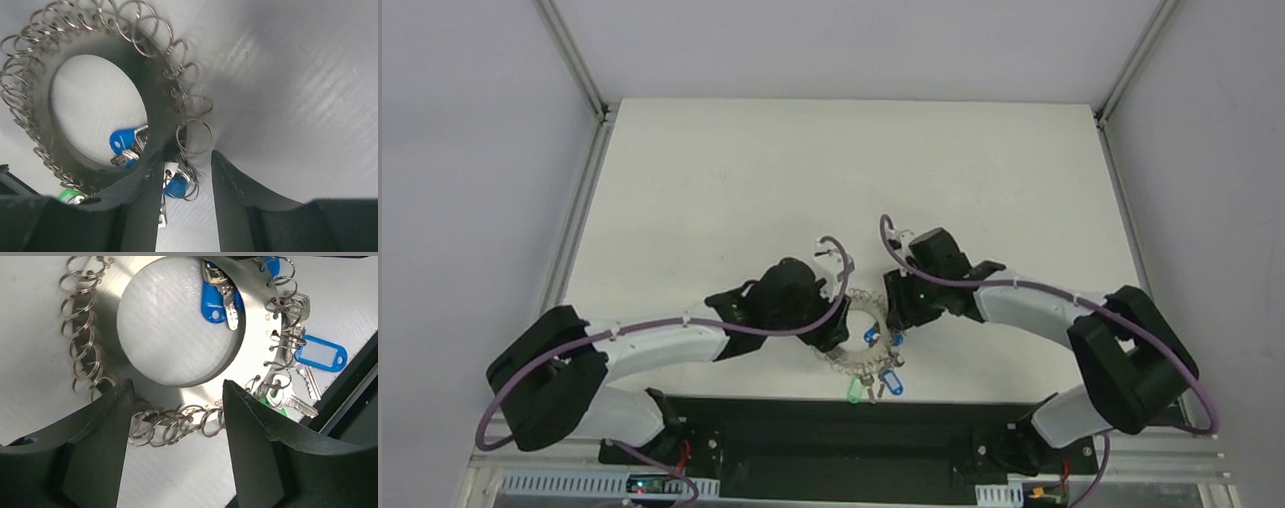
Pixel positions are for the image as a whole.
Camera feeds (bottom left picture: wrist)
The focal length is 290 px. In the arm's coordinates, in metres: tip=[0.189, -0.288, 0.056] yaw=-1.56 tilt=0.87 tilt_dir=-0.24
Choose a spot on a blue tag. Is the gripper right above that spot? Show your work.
Blue tag: at (320, 351)
Where the gripper would land: (159, 374)
Gap right in the image ≈ 0.126 m
Gap up in the image ≈ 0.013 m
Image right, in the arm's axes = (cos(yaw), sin(yaw)) = (cos(-1.56), sin(-1.56)) = (0.011, -1.000)
Image up, in the arm's axes = (-sin(yaw), cos(yaw)) = (1.000, 0.011)
Move = gap right × image right + gap up × image up = 0.126 × (0.011, -1.000) + 0.013 × (1.000, 0.011) = (0.014, -0.126) m
Target = tip + move = (0.189, -0.288) + (0.014, -0.126) = (0.203, -0.414) m
Distance to move = √(0.014² + (-0.126)²) = 0.127 m
Lined up (within 0.02 m)? 0.127 ≥ 0.02, so no
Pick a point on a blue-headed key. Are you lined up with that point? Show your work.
Blue-headed key: at (214, 304)
Where the gripper would land: (159, 374)
Gap right in the image ≈ 0.038 m
Gap up in the image ≈ 0.047 m
Image right, in the arm's axes = (cos(yaw), sin(yaw)) = (cos(-1.56), sin(-1.56)) = (0.011, -1.000)
Image up, in the arm's axes = (-sin(yaw), cos(yaw)) = (1.000, 0.011)
Move = gap right × image right + gap up × image up = 0.038 × (0.011, -1.000) + 0.047 × (1.000, 0.011) = (0.047, -0.037) m
Target = tip + move = (0.189, -0.288) + (0.047, -0.037) = (0.236, -0.325) m
Distance to move = √(0.047² + (-0.037)²) = 0.060 m
Lined up (within 0.02 m)? 0.060 ≥ 0.02, so no
